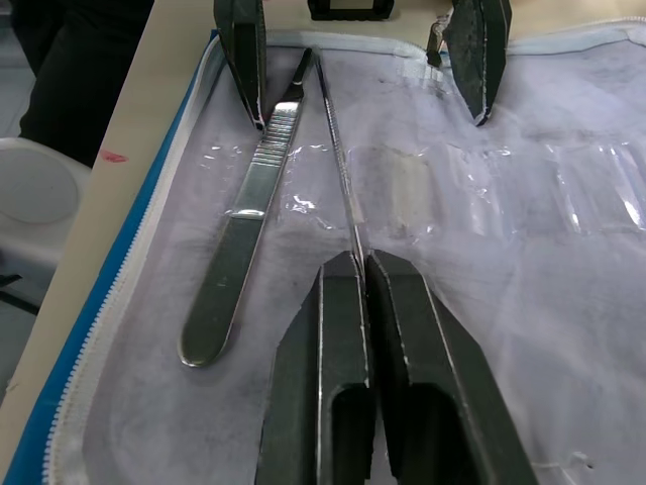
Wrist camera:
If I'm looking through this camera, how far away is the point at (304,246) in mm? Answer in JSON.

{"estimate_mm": 106}

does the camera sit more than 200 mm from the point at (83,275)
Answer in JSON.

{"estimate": false}

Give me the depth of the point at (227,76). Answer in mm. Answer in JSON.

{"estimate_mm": 146}

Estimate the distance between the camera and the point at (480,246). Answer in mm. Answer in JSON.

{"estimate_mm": 106}

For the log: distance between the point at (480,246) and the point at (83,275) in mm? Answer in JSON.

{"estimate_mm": 105}

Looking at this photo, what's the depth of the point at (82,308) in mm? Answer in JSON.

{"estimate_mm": 91}

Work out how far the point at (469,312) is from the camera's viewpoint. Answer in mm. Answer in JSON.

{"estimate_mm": 97}

